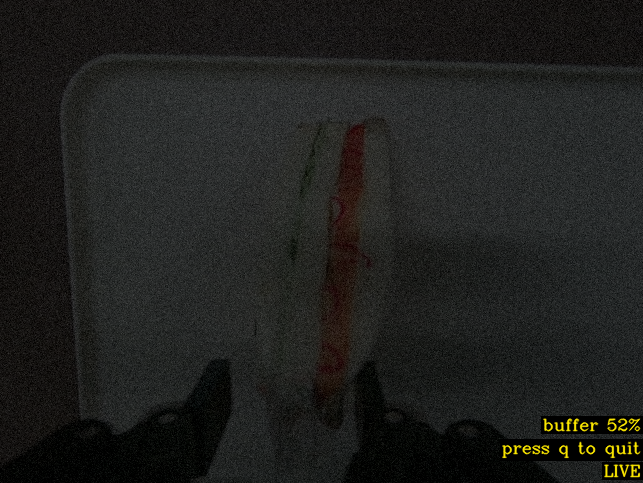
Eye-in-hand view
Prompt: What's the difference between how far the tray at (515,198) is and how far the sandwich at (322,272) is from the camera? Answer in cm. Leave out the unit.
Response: 7.0

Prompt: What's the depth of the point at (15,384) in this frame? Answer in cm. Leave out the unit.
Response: 26.6

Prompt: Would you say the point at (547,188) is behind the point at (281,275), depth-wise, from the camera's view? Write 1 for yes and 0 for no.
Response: 1

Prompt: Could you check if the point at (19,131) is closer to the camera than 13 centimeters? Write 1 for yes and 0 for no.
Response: 0

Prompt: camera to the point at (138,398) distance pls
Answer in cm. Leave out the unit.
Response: 25.8

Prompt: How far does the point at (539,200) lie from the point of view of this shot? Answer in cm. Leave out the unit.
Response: 21.8

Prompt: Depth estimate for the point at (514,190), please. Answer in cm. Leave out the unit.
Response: 21.8

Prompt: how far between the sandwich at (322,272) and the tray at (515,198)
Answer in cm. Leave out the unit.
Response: 12.8

